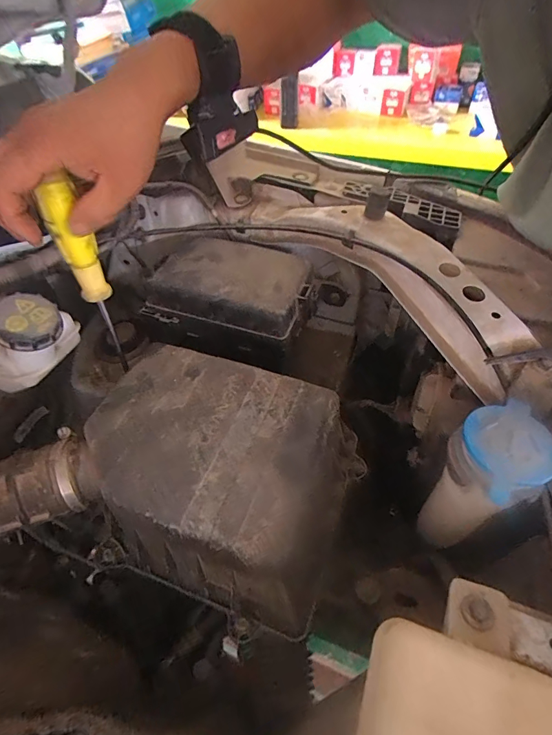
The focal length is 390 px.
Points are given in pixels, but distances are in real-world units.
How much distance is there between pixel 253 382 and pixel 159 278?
0.18 meters

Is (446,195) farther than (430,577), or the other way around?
(446,195)

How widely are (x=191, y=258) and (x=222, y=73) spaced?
196 mm

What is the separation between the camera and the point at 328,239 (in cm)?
44.0

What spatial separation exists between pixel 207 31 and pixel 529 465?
38.4cm

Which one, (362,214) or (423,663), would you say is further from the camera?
(362,214)

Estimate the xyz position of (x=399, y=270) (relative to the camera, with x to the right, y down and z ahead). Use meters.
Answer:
(0.117, -0.092, 0.365)

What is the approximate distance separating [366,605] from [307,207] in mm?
449

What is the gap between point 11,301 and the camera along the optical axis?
323 millimetres

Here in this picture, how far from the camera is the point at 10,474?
0.31 m

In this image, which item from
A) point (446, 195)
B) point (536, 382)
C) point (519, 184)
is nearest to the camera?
point (536, 382)

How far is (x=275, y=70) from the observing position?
344 millimetres

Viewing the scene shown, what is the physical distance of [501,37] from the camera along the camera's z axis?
0.861ft

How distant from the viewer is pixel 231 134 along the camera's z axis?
0.35 m

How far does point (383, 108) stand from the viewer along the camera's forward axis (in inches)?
52.89

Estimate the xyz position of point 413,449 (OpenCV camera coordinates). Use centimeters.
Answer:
(14.8, 8.9, 41.7)

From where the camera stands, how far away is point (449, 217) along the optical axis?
437 millimetres

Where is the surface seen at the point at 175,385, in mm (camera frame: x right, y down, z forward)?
(-94, 17, 363)

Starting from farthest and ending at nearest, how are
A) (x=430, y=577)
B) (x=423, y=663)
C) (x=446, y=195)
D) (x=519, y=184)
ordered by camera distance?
(x=446, y=195) > (x=430, y=577) > (x=519, y=184) > (x=423, y=663)

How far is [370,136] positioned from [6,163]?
1.33 m

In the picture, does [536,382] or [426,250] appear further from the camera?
[426,250]

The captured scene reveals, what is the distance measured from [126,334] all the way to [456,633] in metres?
0.52

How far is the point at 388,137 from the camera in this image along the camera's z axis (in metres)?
1.31
